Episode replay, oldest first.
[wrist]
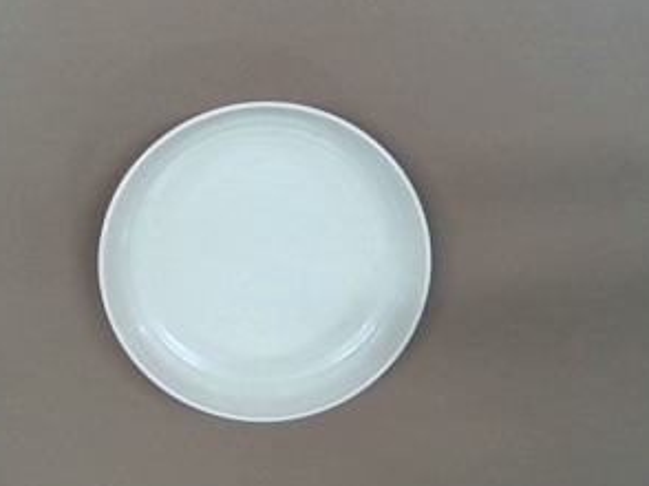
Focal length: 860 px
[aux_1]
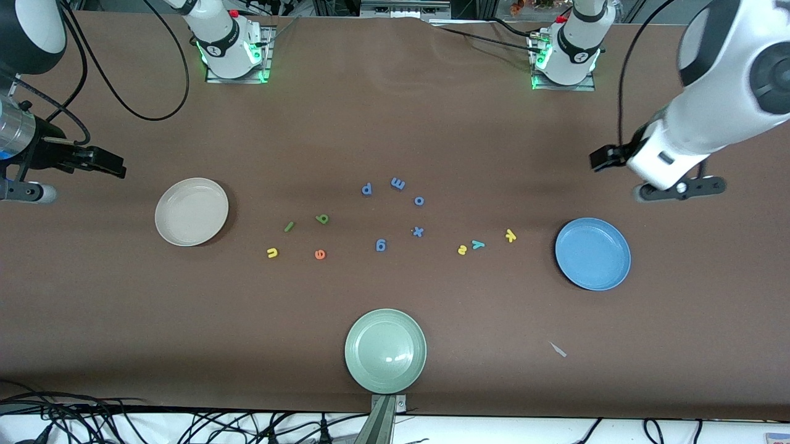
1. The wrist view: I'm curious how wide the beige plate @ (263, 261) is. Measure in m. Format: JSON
{"answer_m": 0.199}
